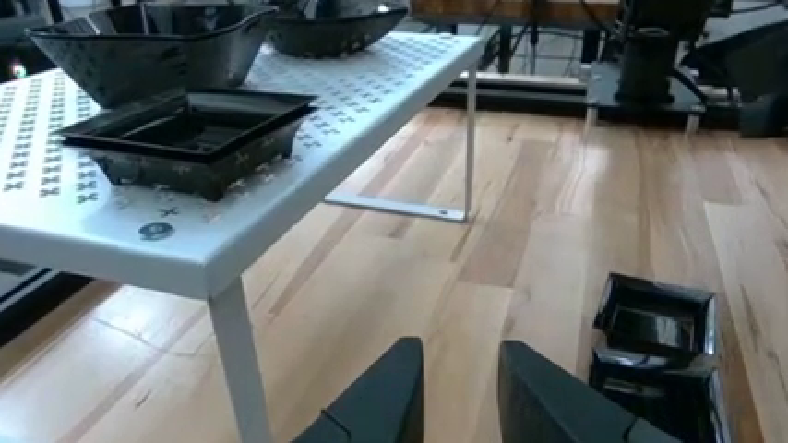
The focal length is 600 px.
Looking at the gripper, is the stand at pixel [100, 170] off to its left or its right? left
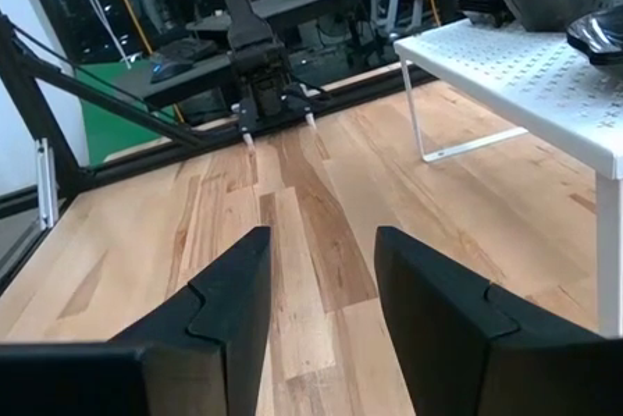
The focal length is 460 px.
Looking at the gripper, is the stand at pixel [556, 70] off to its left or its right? right
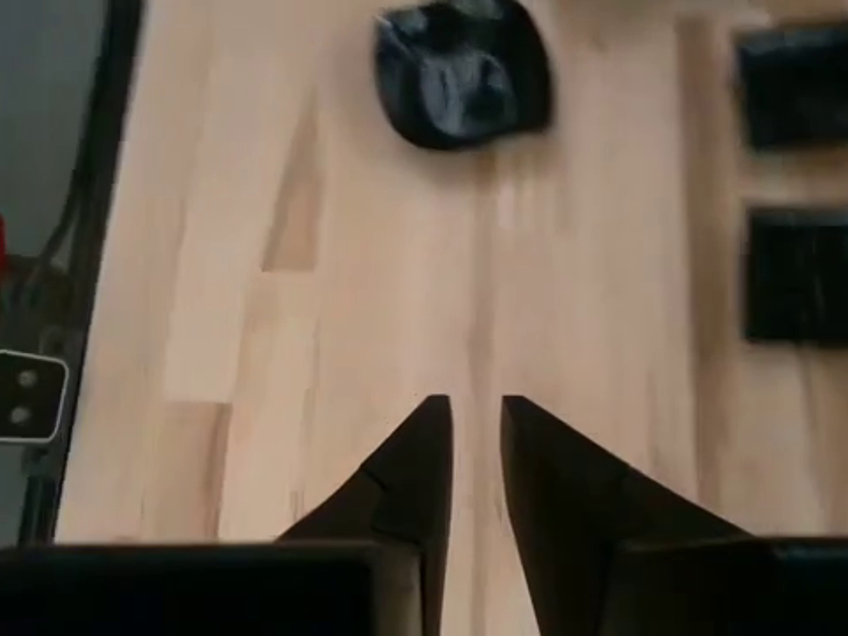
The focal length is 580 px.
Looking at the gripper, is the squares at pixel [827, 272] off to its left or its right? right
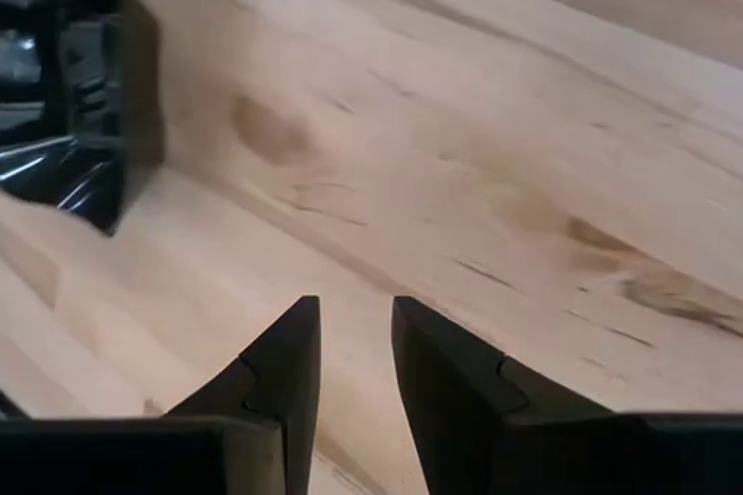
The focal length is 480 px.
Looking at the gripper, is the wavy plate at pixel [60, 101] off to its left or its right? left
